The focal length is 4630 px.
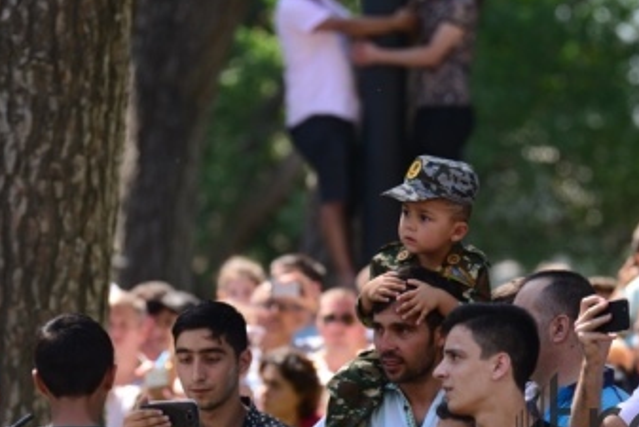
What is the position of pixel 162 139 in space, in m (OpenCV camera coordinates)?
(-1.07, -0.50, 31.46)

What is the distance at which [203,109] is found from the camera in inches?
1266

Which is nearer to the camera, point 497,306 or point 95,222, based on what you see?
point 497,306

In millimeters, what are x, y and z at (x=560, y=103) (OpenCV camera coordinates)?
(4097, -1872, 78816)

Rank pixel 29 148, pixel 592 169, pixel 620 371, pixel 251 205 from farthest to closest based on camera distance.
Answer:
pixel 592 169, pixel 251 205, pixel 620 371, pixel 29 148

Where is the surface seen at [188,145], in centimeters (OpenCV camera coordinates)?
(-89, -47, 3169)

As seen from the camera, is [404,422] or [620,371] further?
[620,371]

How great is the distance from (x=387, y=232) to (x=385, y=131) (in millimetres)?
580

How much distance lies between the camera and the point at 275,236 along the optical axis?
7728 centimetres

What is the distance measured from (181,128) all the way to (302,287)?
20.0 ft

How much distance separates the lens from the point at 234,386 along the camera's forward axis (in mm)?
15827

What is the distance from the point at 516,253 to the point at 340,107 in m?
50.1

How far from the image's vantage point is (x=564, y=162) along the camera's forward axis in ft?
261

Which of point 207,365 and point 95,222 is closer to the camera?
point 207,365

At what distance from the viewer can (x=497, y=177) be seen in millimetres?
77083

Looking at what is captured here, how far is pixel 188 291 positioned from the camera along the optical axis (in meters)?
33.1

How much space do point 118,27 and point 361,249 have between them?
27.0 feet

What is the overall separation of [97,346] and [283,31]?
13.2 meters

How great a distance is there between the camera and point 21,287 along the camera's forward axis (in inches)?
784

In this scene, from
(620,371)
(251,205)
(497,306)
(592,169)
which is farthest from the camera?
(592,169)

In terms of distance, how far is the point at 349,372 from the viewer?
50.4 feet

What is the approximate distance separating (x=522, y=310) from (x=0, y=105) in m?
6.63

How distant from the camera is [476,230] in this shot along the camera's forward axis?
2971 inches
